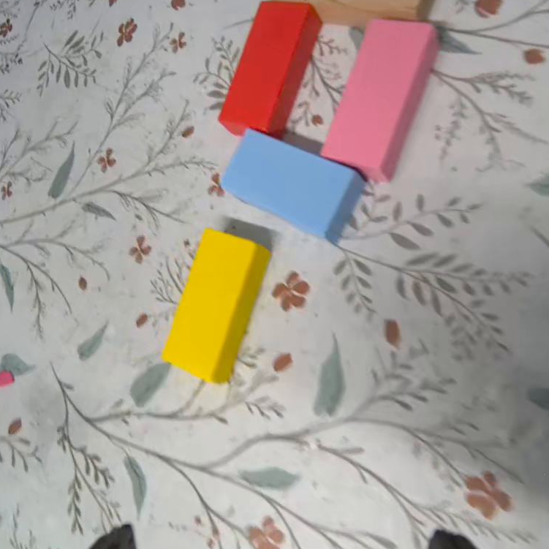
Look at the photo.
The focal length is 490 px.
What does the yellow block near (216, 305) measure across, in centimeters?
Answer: 3.3 centimeters.
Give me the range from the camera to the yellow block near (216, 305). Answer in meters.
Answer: 0.218 meters.
